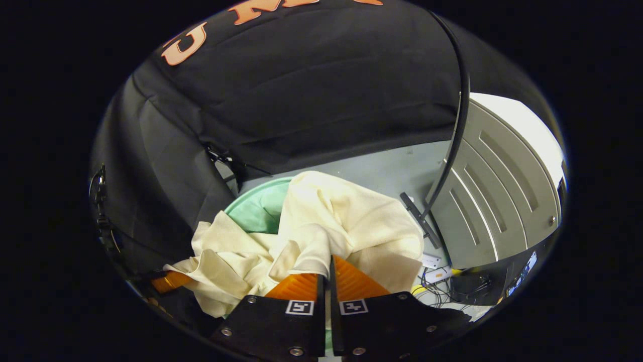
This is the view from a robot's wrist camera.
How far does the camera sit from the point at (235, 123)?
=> 70.6 centimeters
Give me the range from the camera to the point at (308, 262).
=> 12.1 centimeters
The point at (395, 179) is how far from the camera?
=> 84.7 centimeters
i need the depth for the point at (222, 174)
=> 101.9 centimeters
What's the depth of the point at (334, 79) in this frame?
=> 56.8 centimeters
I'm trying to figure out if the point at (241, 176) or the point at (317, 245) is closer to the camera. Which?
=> the point at (317, 245)
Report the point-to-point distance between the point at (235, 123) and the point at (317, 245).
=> 84.9 centimeters
